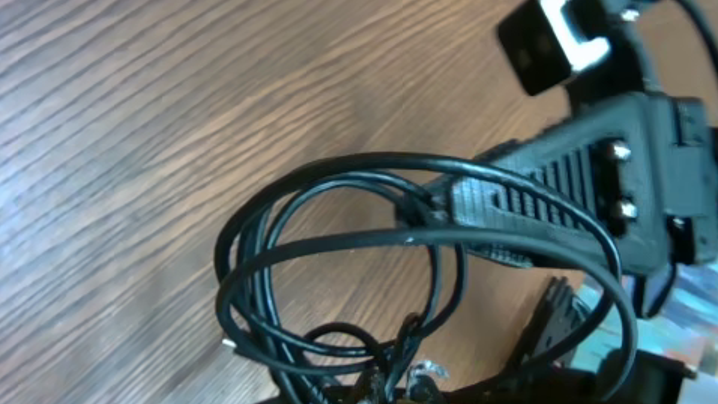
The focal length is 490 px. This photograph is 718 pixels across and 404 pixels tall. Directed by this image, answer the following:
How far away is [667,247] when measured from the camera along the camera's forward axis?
0.541ft

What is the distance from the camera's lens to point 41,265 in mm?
270

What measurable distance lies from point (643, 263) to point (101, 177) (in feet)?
0.923

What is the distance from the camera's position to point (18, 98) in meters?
0.275

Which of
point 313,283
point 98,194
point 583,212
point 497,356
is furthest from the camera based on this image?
point 497,356

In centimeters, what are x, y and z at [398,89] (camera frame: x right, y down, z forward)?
(3.8, -10.3, 45.2)

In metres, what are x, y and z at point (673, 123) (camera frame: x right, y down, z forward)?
(0.115, -0.029, 0.169)

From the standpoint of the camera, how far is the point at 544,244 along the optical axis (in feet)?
0.504

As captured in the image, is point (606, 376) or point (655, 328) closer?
point (606, 376)

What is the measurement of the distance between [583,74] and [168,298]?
26.4cm

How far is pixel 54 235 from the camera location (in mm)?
276

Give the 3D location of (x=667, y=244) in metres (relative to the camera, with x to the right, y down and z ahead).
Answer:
(0.111, 0.015, 0.165)

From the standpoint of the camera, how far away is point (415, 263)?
440 mm

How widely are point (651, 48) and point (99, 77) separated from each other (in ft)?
2.528

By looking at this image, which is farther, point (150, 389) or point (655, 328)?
point (655, 328)

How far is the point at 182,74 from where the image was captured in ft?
1.085

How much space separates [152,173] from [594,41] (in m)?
0.255

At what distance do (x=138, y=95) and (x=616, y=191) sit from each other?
0.275 metres

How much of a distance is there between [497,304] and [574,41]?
0.359m

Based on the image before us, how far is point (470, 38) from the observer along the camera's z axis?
532 millimetres

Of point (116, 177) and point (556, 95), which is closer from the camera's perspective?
point (116, 177)

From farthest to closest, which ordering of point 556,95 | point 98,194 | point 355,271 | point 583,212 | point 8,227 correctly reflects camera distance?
point 556,95 → point 355,271 → point 98,194 → point 8,227 → point 583,212

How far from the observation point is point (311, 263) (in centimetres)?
37.3
